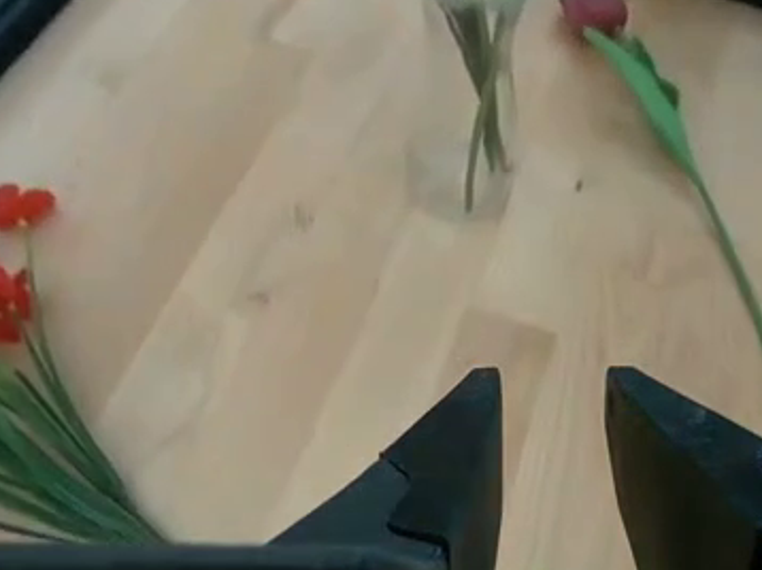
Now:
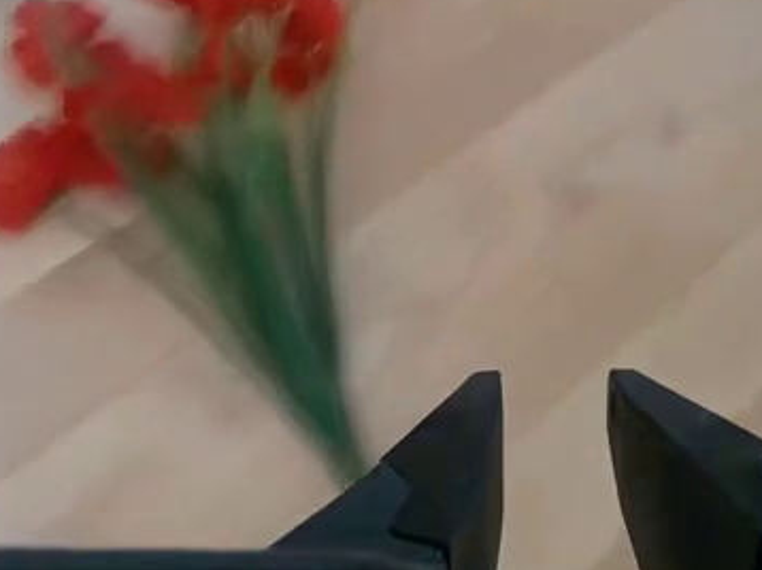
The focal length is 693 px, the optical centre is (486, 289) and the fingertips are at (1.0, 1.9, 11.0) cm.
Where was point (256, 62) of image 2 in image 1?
out of view
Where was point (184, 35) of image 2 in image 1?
out of view
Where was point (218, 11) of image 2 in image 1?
out of view
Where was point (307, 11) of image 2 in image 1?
out of view
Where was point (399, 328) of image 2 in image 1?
[170, 455]
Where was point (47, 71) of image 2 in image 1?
out of view
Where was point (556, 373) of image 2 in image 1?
[296, 425]
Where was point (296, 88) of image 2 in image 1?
[13, 336]
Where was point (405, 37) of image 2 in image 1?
[84, 260]
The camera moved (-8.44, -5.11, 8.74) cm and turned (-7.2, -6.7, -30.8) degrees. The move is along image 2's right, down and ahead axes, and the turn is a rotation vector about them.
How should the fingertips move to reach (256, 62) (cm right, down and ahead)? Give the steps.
Match in image 1: out of view, so can't triangulate
Depth ≈ 22.3 cm
Right of the camera = (x − centre x) × depth / focal length = (256 − 486) × 22.3 / 693 = -7.4 cm
Down from the camera = (y − centre y) × depth / focal length = (62 − 289) × 22.3 / 693 = -7.3 cm
From the fingertips = (right, down, depth) − fingertips = (-7.4, -7.3, 22.3) − (1.0, 1.9, 11.0) = (-8.4, -9.2, 11.3) cm
Between the fingers? no
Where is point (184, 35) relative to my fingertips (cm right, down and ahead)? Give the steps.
Match in image 1: out of view, so can't triangulate
Depth ≈ 25.1 cm
Right of the camera ≈ -11.1 cm
Down from the camera ≈ -9.3 cm
From the fingertips = (right, down, depth) − fingertips = (-11.1, -9.3, 25.1) − (1.0, 1.9, 11.0) = (-12.1, -11.2, 14.1) cm
Between the fingers? no
